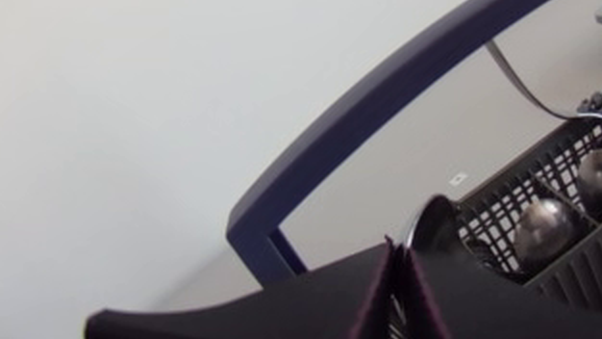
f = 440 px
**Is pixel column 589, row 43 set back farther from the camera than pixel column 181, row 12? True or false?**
False

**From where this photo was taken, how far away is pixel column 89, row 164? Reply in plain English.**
Somewhere near 63.5 cm.

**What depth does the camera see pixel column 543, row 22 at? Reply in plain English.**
Estimated at 60.9 cm.

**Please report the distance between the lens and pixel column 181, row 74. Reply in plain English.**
63.2 cm.

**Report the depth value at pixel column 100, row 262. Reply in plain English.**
Roughly 67.6 cm from the viewpoint.

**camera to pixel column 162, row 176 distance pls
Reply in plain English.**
Depth: 66.3 cm.

